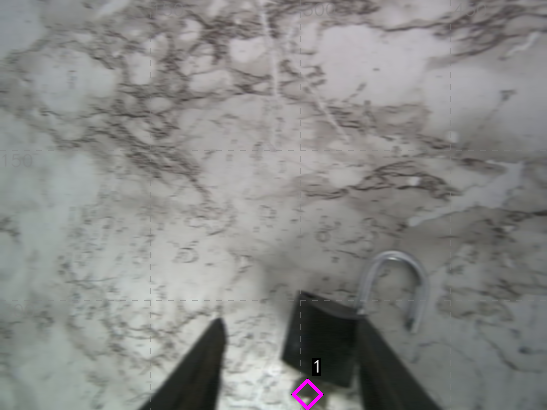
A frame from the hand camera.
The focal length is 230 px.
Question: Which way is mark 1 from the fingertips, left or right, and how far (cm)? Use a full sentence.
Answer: Laterally, mark 1 lies away from the gripper tips by 0.8 centimeters right.

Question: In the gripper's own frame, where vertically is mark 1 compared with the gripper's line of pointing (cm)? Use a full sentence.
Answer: In the tool frame, the up-or-down offset from the tool line to mark 1 is 3.8 centimeters down.

